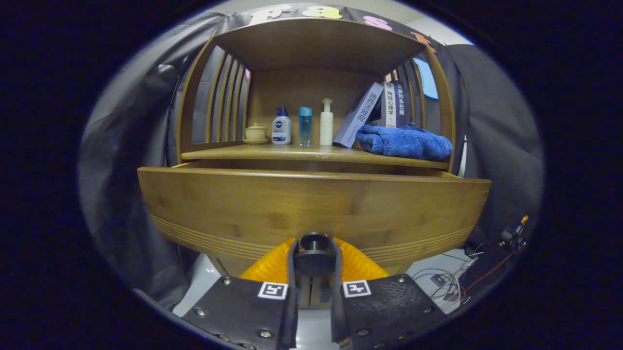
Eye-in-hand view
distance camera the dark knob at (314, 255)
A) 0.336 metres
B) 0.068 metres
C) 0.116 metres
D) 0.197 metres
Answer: C
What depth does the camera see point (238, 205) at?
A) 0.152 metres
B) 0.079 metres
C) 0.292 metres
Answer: A
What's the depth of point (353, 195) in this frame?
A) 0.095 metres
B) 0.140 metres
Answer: B
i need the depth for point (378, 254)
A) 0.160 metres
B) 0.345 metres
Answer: A
